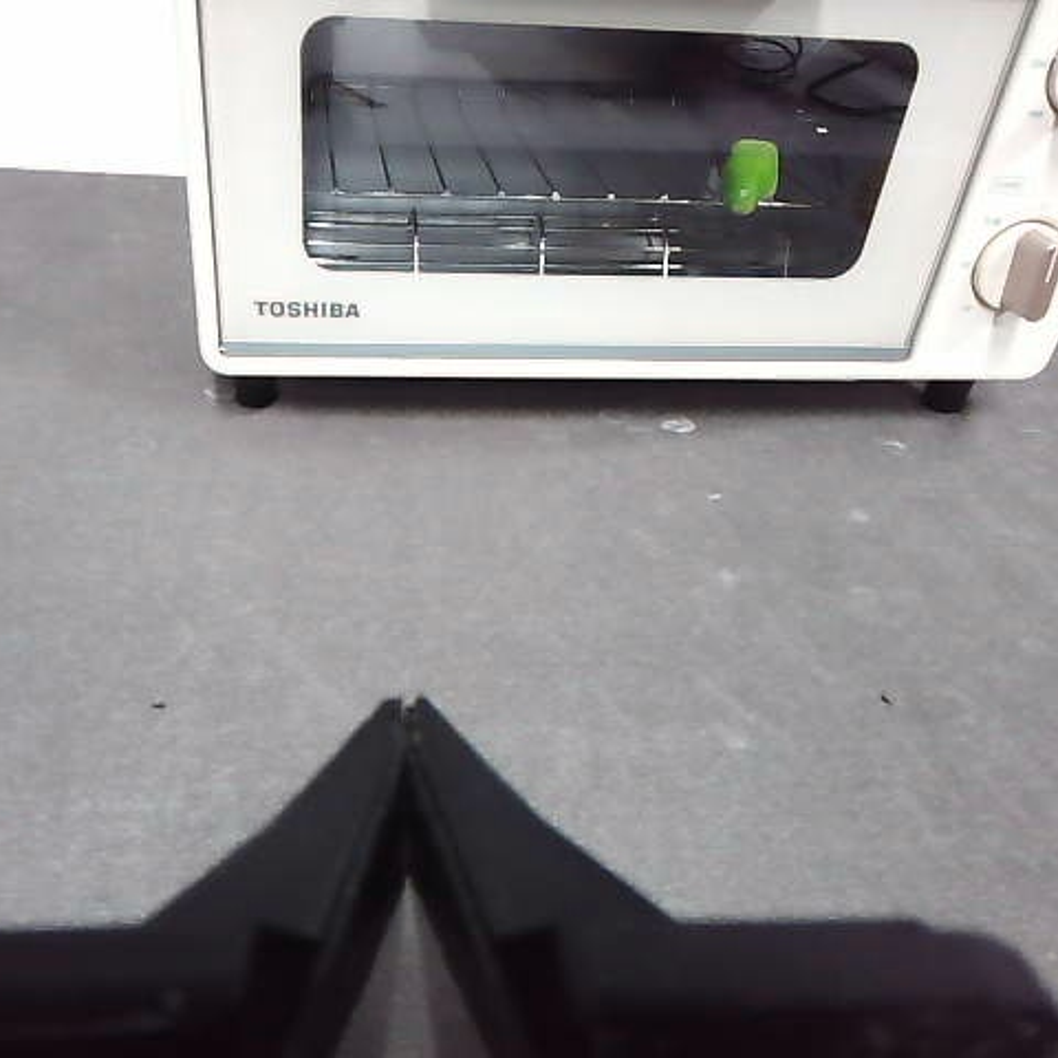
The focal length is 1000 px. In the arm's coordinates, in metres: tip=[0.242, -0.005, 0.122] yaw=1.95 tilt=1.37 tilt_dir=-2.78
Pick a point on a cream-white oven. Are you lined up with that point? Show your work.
Cream-white oven: pixel (516, 219)
Where the gripper would land, going straight down: below the image
Offset right in the image ≈ 0.045 m
Offset up in the image ≈ 0.302 m
Image right, in the arm's axes = (cos(yaw), sin(yaw)) = (cos(1.95), sin(1.95)) = (-0.370, 0.929)
Image up, in the arm's axes = (-sin(yaw), cos(yaw)) = (-0.929, -0.370)
Move = offset right × image right + offset up × image up = 0.045 × (-0.370, 0.929) + 0.302 × (-0.929, -0.370) = (-0.297, -0.070) m
Target = tip + move = (0.242, -0.005) + (-0.297, -0.070) = (-0.055, -0.075) m
Distance to move = √((-0.297)² + (-0.070)²) = 0.305 m
Lined up (within 0.02 m)? 0.305 ≥ 0.02, so no
